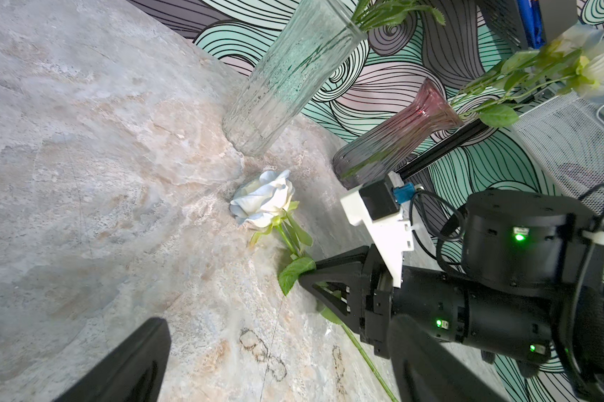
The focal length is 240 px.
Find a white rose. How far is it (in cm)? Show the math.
Position in the image: (262, 198)
Opposite edges: (236, 219), (290, 183)
Size in pixels = sqrt((290 - 236)^2 + (219 - 183)^2) = 65 px
Actual size: about 7.6 cm
Depth = focal length * actual size / size in pixels = 240 * 7.6 / 65 = 28.1 cm
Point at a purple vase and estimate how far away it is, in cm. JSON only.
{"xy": [362, 163], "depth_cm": 47.5}
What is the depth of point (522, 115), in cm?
57.6
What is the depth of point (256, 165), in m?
0.353
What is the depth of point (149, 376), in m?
0.082
